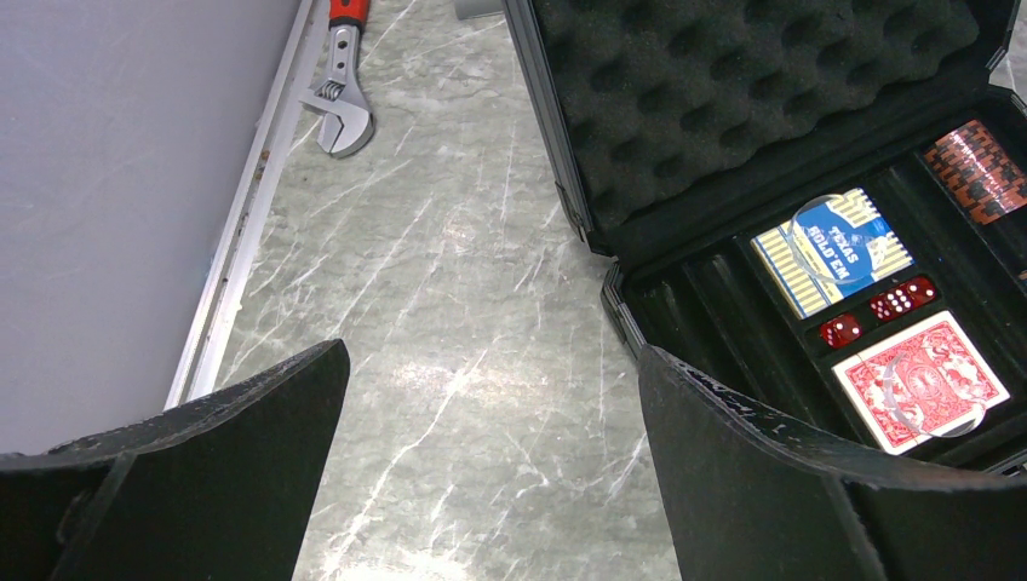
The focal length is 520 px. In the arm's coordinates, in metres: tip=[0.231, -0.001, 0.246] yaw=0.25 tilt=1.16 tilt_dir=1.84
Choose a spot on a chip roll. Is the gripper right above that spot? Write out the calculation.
Chip roll: at (980, 170)
Going straight down, the gripper lands at: (514, 407)
Error right in the image ≈ 0.321 m
Error up in the image ≈ 0.159 m
Image right, in the arm's axes = (cos(yaw), sin(yaw)) = (cos(0.25), sin(0.25)) = (0.969, 0.247)
Image up, in the arm's axes = (-sin(yaw), cos(yaw)) = (-0.247, 0.969)
Move = error right · image right + error up · image up = 0.321 · (0.969, 0.247) + 0.159 · (-0.247, 0.969) = (0.272, 0.233) m
New position = tip + move = (0.231, -0.001) + (0.272, 0.233) = (0.503, 0.232) m
Distance to move = √(0.272² + 0.233²) = 0.358 m
Lined up (within 0.02 m)? 0.358 ≥ 0.02, so no
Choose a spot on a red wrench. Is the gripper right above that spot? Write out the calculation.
Red wrench: at (343, 97)
Going straight down, the gripper lands at: (514, 407)
Error right in the image ≈ -0.150 m
Error up in the image ≈ 0.258 m
Image right, in the arm's axes = (cos(yaw), sin(yaw)) = (cos(0.25), sin(0.25)) = (0.969, 0.247)
Image up, in the arm's axes = (-sin(yaw), cos(yaw)) = (-0.247, 0.969)
Move = error right · image right + error up · image up = -0.150 · (0.969, 0.247) + 0.258 · (-0.247, 0.969) = (-0.209, 0.213) m
New position = tip + move = (0.231, -0.001) + (-0.209, 0.213) = (0.022, 0.212) m
Distance to move = √((-0.209)² + 0.213²) = 0.298 m
Lined up (within 0.02 m)? 0.298 ≥ 0.02, so no
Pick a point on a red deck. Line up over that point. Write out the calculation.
Red deck: at (923, 380)
Going straight down, the gripper lands at: (514, 407)
Error right in the image ≈ 0.268 m
Error up in the image ≈ 0.017 m
Image right, in the arm's axes = (cos(yaw), sin(yaw)) = (cos(0.25), sin(0.25)) = (0.969, 0.247)
Image up, in the arm's axes = (-sin(yaw), cos(yaw)) = (-0.247, 0.969)
Move = error right · image right + error up · image up = 0.268 · (0.969, 0.247) + 0.017 · (-0.247, 0.969) = (0.255, 0.083) m
New position = tip + move = (0.231, -0.001) + (0.255, 0.083) = (0.486, 0.082) m
Distance to move = √(0.255² + 0.083²) = 0.268 m
Lined up before the move (within 0.02 m)? 0.268 ≥ 0.02, so no
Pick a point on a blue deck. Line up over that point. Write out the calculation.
Blue deck: at (833, 247)
Going straight down, the gripper lands at: (514, 407)
Error right in the image ≈ 0.221 m
Error up in the image ≈ 0.108 m
Image right, in the arm's axes = (cos(yaw), sin(yaw)) = (cos(0.25), sin(0.25)) = (0.969, 0.247)
Image up, in the arm's axes = (-sin(yaw), cos(yaw)) = (-0.247, 0.969)
Move = error right · image right + error up · image up = 0.221 · (0.969, 0.247) + 0.108 · (-0.247, 0.969) = (0.187, 0.159) m
New position = tip + move = (0.231, -0.001) + (0.187, 0.159) = (0.418, 0.158) m
Distance to move = √(0.187² + 0.159²) = 0.245 m
Lined up before the move (within 0.02 m)? 0.245 ≥ 0.02, so no
